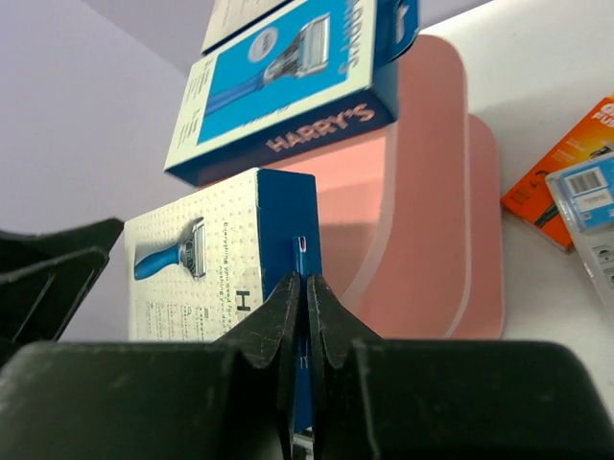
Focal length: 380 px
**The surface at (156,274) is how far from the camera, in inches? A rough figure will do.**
9

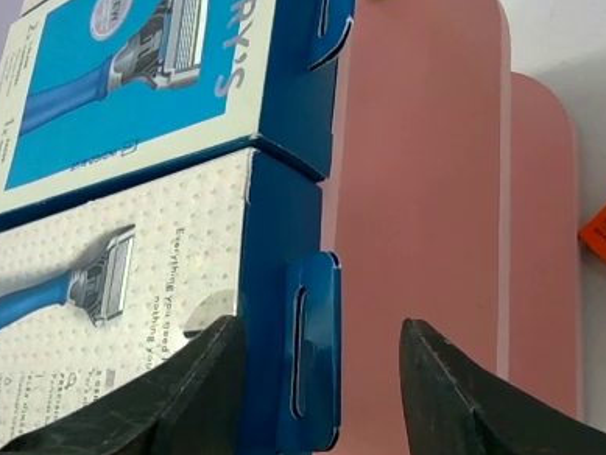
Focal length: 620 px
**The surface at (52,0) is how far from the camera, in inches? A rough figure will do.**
11

